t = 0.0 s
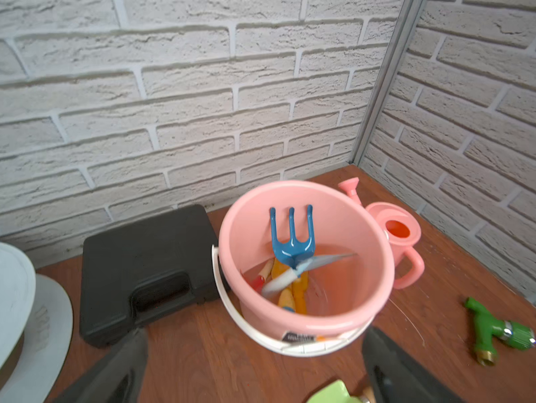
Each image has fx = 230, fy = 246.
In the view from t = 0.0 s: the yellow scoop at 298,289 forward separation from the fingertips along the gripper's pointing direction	22.4 cm
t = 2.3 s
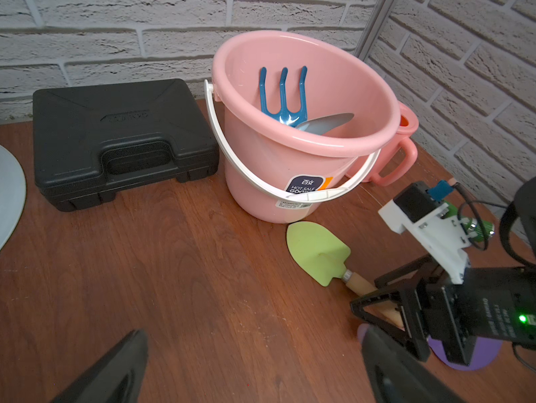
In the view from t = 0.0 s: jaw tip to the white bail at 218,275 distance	19.6 cm
